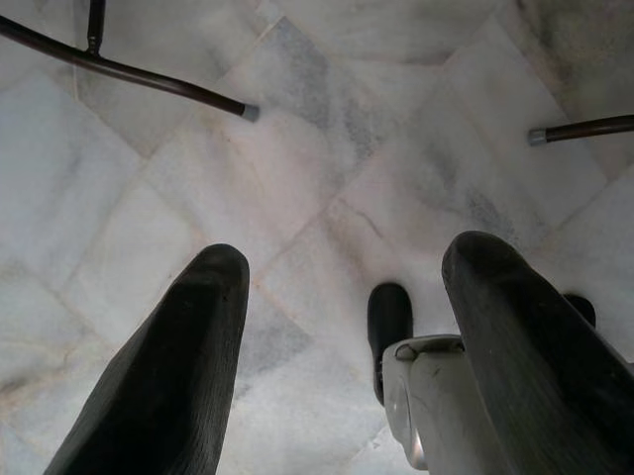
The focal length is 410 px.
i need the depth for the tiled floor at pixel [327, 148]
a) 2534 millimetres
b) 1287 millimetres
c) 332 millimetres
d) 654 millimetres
d
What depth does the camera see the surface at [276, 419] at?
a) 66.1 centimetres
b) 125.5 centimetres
a
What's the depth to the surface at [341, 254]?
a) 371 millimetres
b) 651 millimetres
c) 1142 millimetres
b
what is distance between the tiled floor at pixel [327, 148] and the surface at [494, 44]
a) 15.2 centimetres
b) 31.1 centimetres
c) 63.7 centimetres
b
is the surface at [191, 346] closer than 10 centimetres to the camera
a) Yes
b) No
a
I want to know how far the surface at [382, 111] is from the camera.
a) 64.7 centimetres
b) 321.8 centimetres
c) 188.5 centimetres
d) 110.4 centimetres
a
